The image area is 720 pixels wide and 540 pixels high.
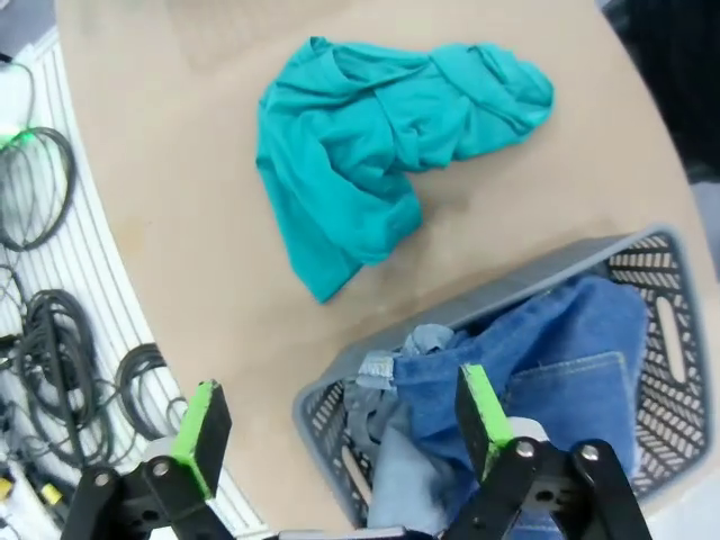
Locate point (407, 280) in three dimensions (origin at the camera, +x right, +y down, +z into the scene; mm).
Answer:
(44, 0, 371)

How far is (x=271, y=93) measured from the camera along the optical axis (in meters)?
0.338

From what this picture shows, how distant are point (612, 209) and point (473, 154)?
158 millimetres

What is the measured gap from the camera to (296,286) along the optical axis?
38.1cm

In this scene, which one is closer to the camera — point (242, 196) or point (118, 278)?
point (242, 196)

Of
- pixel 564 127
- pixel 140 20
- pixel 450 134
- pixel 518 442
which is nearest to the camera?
pixel 518 442

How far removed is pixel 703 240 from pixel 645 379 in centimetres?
17.2

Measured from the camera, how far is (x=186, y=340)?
0.396m

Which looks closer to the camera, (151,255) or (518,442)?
(518,442)

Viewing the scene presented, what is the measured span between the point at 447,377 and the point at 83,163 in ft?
2.101

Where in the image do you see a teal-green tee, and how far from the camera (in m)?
(388, 142), 0.307 m

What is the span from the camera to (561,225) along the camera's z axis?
0.354 meters

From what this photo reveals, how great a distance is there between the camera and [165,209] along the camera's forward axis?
0.385m

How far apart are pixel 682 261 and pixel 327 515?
0.421 m

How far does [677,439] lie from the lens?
277 millimetres

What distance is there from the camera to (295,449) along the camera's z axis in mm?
398

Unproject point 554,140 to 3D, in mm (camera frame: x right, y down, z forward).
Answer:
(186, -134, 346)

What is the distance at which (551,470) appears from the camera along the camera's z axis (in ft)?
0.280
